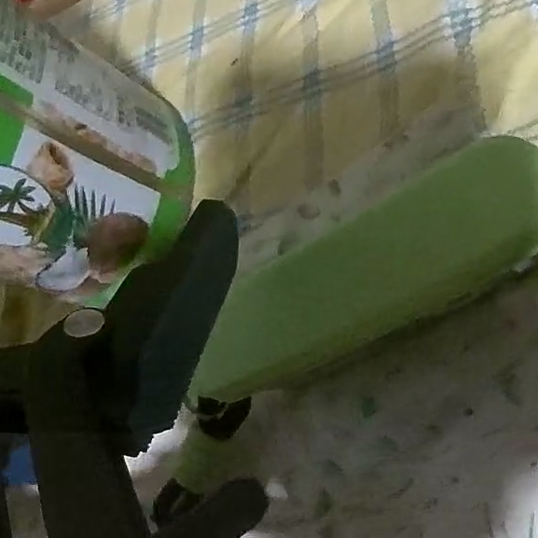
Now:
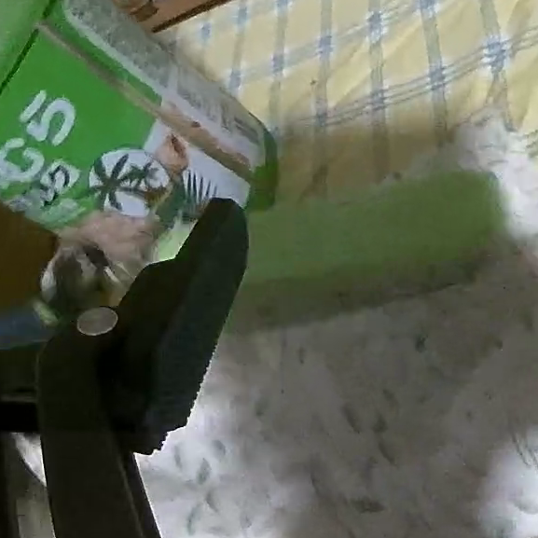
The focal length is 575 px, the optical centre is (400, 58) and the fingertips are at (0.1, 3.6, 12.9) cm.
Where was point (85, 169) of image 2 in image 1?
out of view
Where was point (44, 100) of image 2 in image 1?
out of view
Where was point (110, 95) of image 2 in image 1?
out of view
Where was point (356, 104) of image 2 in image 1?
[286, 89]
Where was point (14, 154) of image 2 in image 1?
out of view
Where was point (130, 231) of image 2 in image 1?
[13, 262]
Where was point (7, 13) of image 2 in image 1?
out of view
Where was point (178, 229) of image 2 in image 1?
[71, 256]
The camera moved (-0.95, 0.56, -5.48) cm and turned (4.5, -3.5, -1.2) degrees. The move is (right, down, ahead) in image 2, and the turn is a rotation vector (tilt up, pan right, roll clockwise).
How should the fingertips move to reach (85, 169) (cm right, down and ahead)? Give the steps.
Match in image 1: out of view, so can't triangulate
Depth ~ 17.6 cm
Right of the camera ~ -11.0 cm
Down from the camera ~ 3.9 cm
From the fingertips = (right, down, depth) - fingertips = (-11.0, 3.9, 17.6) - (0.1, 3.6, 12.9) = (-11.1, 0.3, 4.7) cm
If I closed now, would that point be between the fingertips? no
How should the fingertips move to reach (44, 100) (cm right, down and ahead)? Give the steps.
Match in image 1: out of view, so can't triangulate
Depth ~ 15.9 cm
Right of the camera ~ -11.5 cm
Down from the camera ~ 1.3 cm
From the fingertips = (right, down, depth) - fingertips = (-11.5, 1.3, 15.9) - (0.1, 3.6, 12.9) = (-11.6, -2.3, 3.0) cm
If I closed now, would that point be between the fingertips? no
